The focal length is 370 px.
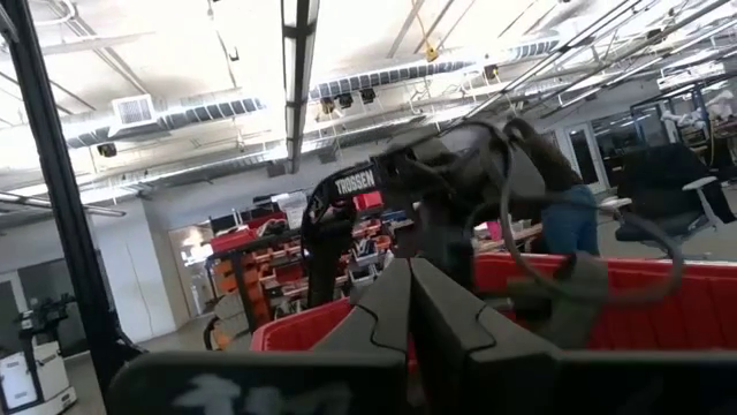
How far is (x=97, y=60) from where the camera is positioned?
3015mm

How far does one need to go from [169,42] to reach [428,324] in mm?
3632

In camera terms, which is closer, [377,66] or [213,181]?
[377,66]

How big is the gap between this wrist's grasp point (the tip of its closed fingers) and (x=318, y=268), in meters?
0.551

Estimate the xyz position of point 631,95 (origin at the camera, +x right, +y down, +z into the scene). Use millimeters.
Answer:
(3430, -1501, 4836)

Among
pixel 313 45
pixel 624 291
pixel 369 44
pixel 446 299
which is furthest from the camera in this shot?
pixel 369 44

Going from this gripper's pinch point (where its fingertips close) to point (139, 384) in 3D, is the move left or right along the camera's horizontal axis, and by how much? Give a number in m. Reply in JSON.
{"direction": "left", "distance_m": 0.032}

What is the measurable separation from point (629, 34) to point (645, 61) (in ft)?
1.708

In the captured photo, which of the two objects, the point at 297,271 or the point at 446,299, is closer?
the point at 446,299

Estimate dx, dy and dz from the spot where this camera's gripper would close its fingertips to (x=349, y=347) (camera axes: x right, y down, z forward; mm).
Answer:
(-14, 3, -52)

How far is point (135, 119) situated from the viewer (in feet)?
11.329

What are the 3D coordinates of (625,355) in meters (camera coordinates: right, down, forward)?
(0.024, 0.014, 0.035)

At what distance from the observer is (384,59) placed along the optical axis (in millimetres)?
3858

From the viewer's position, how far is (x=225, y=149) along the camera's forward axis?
4.720m

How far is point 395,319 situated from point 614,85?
5.998 meters

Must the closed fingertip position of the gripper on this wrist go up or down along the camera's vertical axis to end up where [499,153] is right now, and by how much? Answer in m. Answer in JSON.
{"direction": "up", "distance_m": 0.072}

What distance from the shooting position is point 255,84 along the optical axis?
3.679m

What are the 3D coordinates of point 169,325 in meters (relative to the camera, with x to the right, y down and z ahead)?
(-2.638, 1.527, 4.868)

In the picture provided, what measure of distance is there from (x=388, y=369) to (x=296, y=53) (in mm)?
2517

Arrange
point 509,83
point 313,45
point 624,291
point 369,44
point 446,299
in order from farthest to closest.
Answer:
point 509,83
point 369,44
point 313,45
point 624,291
point 446,299

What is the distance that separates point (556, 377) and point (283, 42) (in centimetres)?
245.4

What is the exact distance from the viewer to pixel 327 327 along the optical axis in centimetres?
62.5

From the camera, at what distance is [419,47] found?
3.908m

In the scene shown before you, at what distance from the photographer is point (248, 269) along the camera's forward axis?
2489 mm

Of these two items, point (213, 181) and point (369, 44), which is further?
point (213, 181)

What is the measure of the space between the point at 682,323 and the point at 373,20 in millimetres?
3445

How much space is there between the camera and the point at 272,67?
3.628 meters
